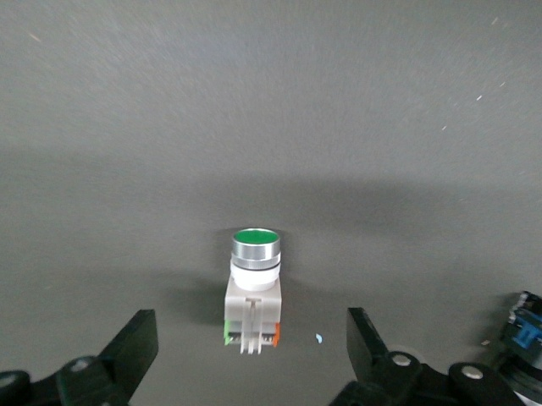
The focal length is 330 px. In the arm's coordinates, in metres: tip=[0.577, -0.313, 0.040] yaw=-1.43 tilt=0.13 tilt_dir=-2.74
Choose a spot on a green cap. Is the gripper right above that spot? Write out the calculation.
Green cap: at (256, 238)
Going straight down, the gripper lands at: (253, 318)
Error right in the picture ≈ 0.003 m
Error up in the picture ≈ 0.039 m
Picture right, in the arm's axes = (cos(yaw), sin(yaw)) = (cos(-1.43), sin(-1.43)) = (0.140, -0.990)
Picture up, in the arm's axes = (-sin(yaw), cos(yaw)) = (0.990, 0.140)
Move = error right × picture right + error up × picture up = 0.003 × (0.140, -0.990) + 0.039 × (0.990, 0.140) = (0.039, 0.002) m
New position = tip + move = (0.577, -0.313) + (0.039, 0.002) = (0.616, -0.311) m
Length of the move = √(0.039² + 0.002²) = 0.039 m
Lined up (within 0.02 m)? 0.039 ≥ 0.02, so no
